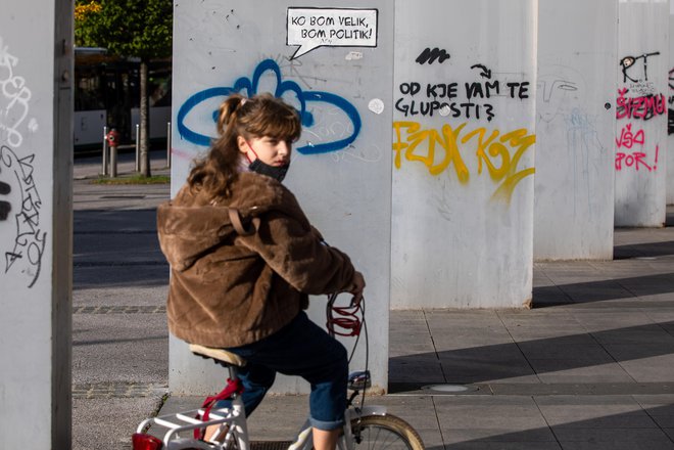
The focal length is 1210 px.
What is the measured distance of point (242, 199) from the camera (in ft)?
13.9

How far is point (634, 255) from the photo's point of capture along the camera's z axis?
14.2 metres

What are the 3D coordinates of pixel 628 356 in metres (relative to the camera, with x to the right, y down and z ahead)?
(2.04, 0.92, 8.50)

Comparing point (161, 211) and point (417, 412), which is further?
point (417, 412)

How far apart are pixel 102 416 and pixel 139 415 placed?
0.21 metres

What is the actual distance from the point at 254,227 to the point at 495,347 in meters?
4.98

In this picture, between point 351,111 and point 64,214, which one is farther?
point 351,111

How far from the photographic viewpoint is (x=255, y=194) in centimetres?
422

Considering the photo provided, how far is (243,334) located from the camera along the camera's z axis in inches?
167

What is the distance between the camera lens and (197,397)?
7266 millimetres

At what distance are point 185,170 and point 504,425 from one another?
2355 millimetres

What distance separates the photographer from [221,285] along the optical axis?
13.9ft

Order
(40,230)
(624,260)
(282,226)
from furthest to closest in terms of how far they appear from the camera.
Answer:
1. (624,260)
2. (40,230)
3. (282,226)

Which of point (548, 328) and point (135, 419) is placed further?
point (548, 328)

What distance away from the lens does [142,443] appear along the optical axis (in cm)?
434

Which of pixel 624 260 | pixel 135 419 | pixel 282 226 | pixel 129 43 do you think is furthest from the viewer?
pixel 129 43

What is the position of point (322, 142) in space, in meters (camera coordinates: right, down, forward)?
(-0.09, -0.49, 7.23)

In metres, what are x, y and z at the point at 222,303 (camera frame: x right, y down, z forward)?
(-0.40, 0.27, 4.24)

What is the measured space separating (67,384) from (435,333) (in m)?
4.28

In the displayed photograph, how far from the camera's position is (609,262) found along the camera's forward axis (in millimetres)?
13375

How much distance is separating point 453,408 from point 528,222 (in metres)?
3.48

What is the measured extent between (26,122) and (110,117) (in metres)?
32.1

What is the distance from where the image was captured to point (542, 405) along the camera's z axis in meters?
7.11
